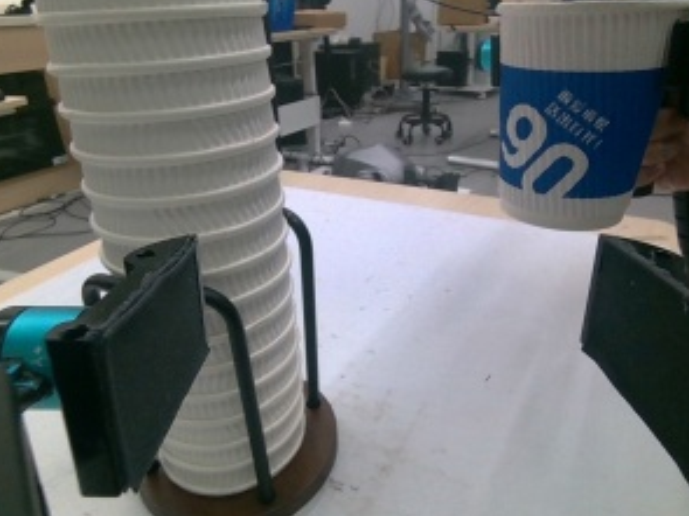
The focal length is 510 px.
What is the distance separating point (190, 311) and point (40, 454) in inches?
10.04

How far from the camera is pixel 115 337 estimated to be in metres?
0.07

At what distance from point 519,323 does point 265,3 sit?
289 millimetres

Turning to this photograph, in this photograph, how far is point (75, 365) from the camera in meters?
0.07

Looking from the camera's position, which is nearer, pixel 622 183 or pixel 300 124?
pixel 622 183

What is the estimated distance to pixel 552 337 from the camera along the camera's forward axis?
1.177ft

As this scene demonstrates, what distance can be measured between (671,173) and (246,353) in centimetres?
27.4

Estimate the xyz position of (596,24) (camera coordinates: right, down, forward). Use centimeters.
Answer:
(9.2, -8.5, 18.3)

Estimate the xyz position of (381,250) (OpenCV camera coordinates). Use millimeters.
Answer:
(36, -7, 496)

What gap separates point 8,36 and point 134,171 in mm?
2704

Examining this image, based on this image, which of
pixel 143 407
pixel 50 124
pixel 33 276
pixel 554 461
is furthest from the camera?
pixel 50 124

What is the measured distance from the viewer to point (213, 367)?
0.21 m

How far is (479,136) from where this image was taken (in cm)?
328.5

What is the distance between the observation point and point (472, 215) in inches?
22.43

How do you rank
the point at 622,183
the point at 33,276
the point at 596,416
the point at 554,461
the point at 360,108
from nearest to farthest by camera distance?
the point at 622,183, the point at 554,461, the point at 596,416, the point at 33,276, the point at 360,108

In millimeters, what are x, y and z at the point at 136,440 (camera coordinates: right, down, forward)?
(-29, 26, 72)

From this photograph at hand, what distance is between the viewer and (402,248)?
498 mm

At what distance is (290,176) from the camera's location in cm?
74.0

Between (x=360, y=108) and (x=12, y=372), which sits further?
(x=360, y=108)

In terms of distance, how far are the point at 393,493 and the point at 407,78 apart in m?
3.33

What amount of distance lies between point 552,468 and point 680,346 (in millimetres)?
217

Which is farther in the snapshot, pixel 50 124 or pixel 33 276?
pixel 50 124

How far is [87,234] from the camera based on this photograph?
2123 mm
